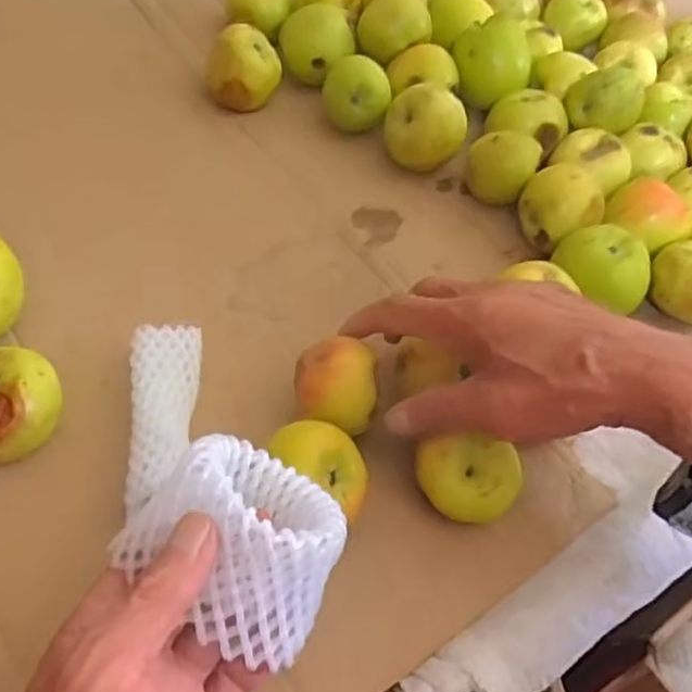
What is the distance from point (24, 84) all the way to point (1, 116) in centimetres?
5.1

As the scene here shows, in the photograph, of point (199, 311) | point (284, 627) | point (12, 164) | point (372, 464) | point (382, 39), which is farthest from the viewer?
point (382, 39)

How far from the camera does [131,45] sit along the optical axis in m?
0.658

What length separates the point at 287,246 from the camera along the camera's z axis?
1.737ft

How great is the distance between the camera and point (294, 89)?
0.628 metres

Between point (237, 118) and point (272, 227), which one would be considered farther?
point (237, 118)

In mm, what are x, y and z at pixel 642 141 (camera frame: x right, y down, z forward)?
(232, -160, 570)

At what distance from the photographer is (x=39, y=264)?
1.589 ft

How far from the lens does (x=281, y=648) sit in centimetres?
29.1

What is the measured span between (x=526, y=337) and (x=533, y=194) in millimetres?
218

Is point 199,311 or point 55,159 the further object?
point 55,159

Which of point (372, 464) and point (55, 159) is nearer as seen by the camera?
point (372, 464)

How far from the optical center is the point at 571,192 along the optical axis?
511mm

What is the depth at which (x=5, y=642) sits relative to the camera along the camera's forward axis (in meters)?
0.335

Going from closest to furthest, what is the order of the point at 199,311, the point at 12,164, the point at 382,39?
the point at 199,311 → the point at 12,164 → the point at 382,39

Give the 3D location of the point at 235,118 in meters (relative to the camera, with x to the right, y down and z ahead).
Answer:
(-0.093, -0.190, 0.607)

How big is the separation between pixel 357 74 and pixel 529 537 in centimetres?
37.9

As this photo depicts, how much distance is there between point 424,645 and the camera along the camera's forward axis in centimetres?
36.4

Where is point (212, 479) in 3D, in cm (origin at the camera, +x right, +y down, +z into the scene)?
(-5.2, 5.2, 28.7)

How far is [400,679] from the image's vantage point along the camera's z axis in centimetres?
35.5

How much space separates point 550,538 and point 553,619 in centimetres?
4.9

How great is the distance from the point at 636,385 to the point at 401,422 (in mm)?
121

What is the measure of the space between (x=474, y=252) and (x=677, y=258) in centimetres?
13.8
